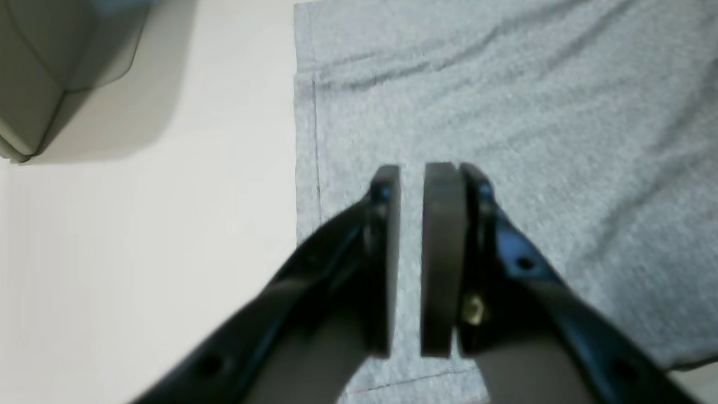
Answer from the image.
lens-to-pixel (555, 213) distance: 292 mm
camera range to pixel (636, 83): 354 mm
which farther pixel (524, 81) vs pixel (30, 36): pixel (30, 36)
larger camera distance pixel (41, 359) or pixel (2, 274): pixel (2, 274)
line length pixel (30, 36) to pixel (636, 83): 584 mm
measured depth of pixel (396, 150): 364 mm
